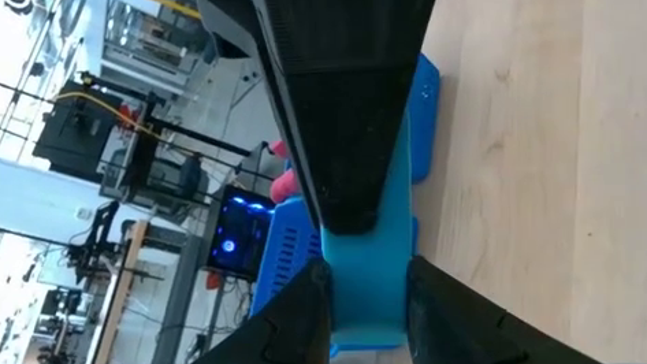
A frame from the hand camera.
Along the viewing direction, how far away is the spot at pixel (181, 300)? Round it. 89in
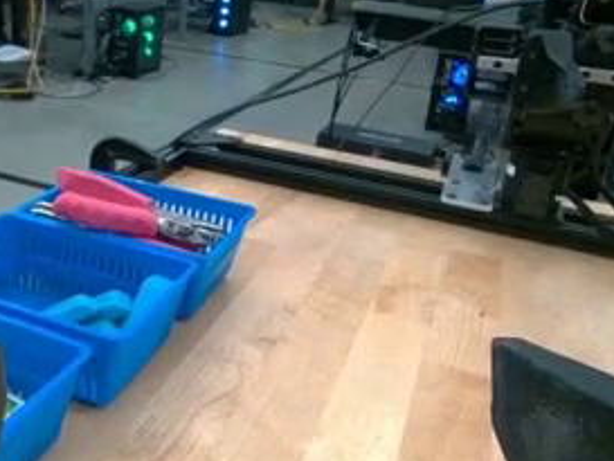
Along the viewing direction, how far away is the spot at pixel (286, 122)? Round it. 143in
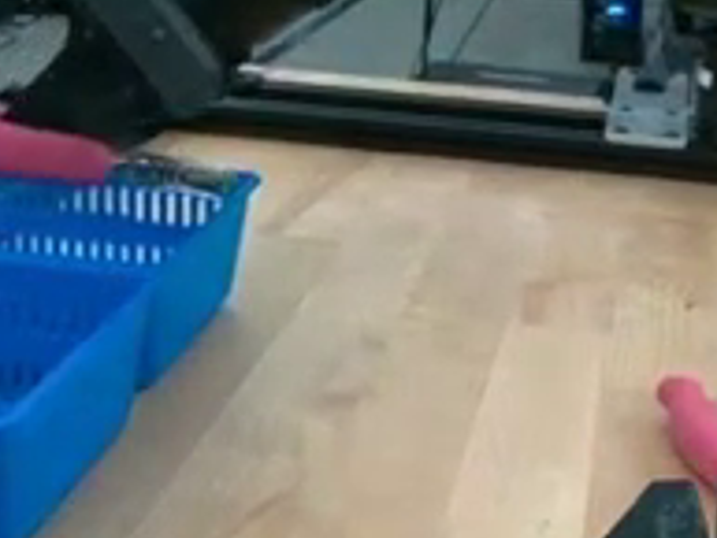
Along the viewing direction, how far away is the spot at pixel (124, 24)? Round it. 17in
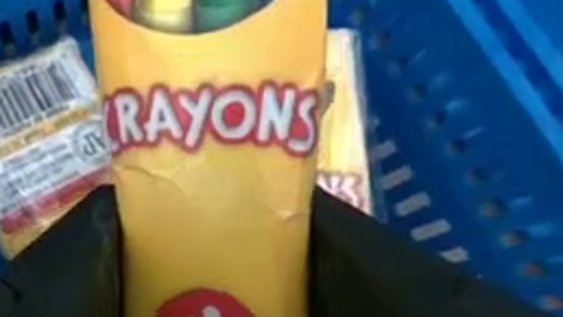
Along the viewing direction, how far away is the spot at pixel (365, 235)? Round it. 4in
